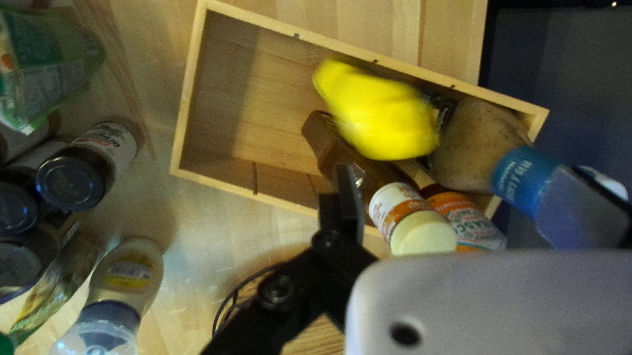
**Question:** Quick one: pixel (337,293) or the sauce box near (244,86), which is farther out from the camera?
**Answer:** the sauce box near (244,86)

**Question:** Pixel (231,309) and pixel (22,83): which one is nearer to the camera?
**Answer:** pixel (22,83)

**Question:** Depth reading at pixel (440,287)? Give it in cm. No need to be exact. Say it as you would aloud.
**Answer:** seven centimetres

